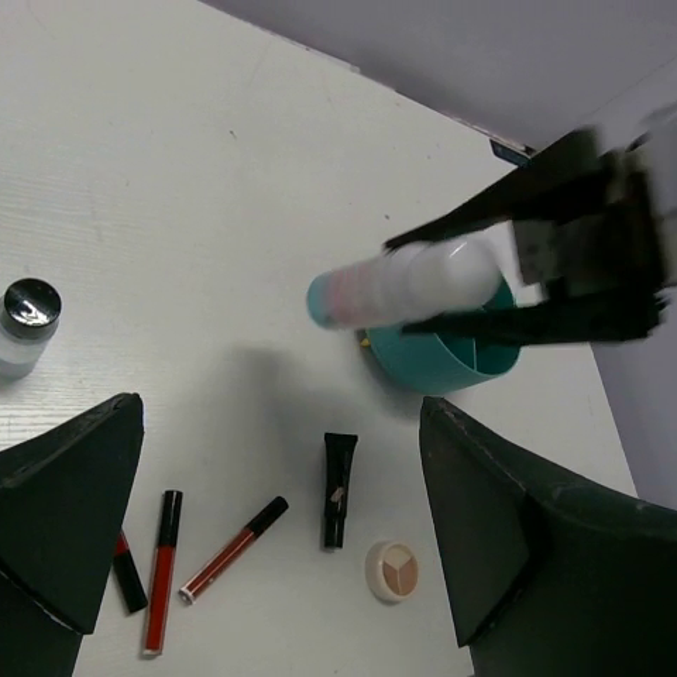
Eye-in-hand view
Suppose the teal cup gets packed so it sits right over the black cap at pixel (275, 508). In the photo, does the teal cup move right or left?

left

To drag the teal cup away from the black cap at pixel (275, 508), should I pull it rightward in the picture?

yes

